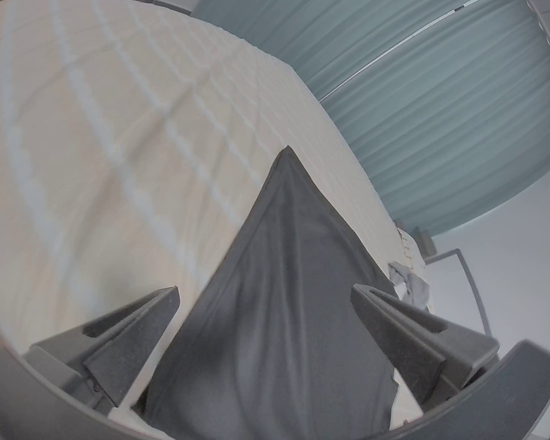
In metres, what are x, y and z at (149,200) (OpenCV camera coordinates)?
(-0.104, -0.014, 0.136)

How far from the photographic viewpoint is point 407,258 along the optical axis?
1.166 m

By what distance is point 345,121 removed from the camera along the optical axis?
1.315 metres

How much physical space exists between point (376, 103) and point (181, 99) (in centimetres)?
149.4

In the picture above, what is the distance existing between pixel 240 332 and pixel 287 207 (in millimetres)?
176

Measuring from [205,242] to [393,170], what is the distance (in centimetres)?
170.8

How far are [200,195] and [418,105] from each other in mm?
1669

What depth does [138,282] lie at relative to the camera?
0.112 m

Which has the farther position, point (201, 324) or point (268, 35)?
point (268, 35)

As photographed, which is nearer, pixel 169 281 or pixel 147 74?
pixel 169 281

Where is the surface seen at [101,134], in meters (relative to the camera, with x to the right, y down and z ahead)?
(-0.148, -0.069, 0.111)

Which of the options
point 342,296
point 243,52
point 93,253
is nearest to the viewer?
point 93,253

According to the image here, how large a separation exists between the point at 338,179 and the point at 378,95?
1120 mm

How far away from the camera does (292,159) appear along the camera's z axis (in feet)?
1.141

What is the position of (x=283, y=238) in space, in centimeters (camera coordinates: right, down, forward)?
(1.1, 2.4, 24.3)

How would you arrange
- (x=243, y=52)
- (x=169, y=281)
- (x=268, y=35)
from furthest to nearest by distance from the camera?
(x=268, y=35)
(x=243, y=52)
(x=169, y=281)

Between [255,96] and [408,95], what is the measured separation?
139.1 centimetres

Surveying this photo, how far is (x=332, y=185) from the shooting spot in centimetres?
50.1

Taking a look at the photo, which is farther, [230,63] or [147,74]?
[230,63]

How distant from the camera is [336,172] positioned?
59.6 cm

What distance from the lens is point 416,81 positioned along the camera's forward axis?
3.142ft

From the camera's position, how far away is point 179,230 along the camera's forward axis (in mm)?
150

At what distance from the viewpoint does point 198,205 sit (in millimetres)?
173
